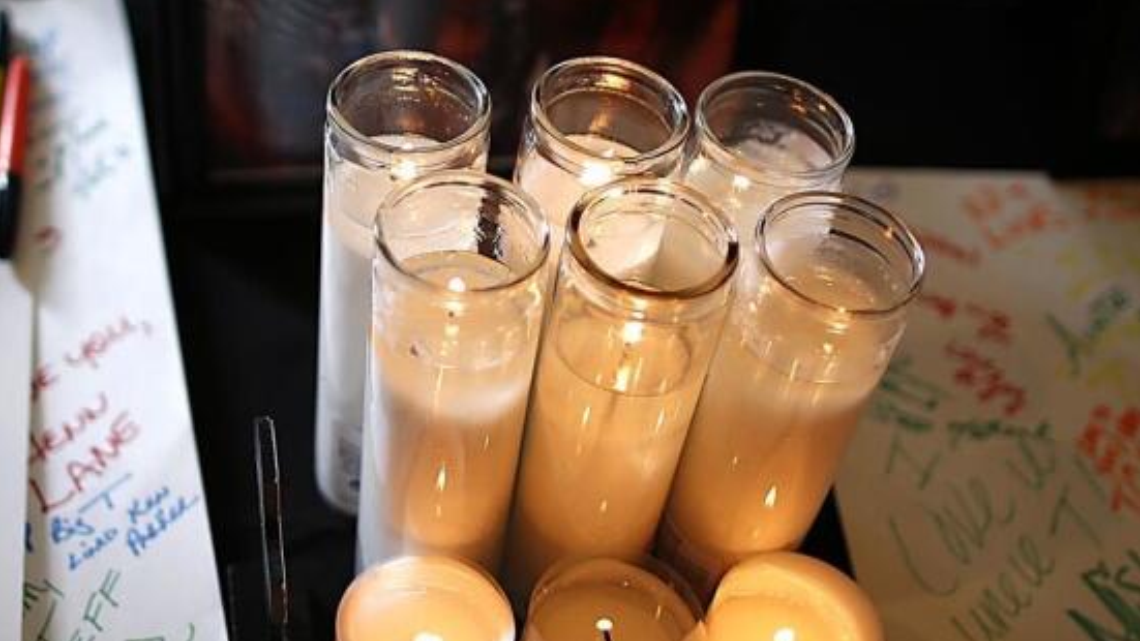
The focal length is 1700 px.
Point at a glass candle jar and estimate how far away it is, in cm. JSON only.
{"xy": [356, 180], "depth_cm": 62.0}
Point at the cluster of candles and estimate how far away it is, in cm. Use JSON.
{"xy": [605, 515], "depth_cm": 62.6}
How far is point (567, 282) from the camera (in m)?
0.573
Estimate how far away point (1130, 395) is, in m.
0.815
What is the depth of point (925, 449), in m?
0.777
